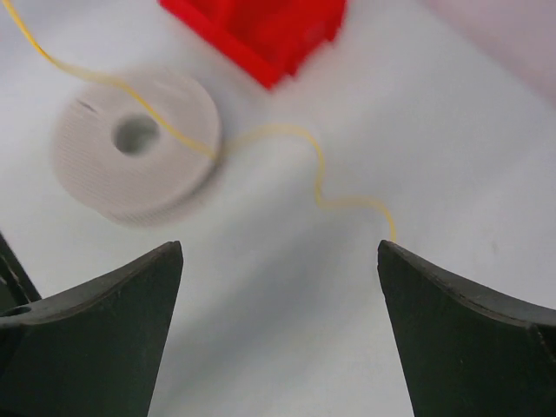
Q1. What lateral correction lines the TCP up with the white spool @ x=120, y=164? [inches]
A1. 7.2 inches to the left

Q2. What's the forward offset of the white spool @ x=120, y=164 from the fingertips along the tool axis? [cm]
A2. 20.4 centimeters

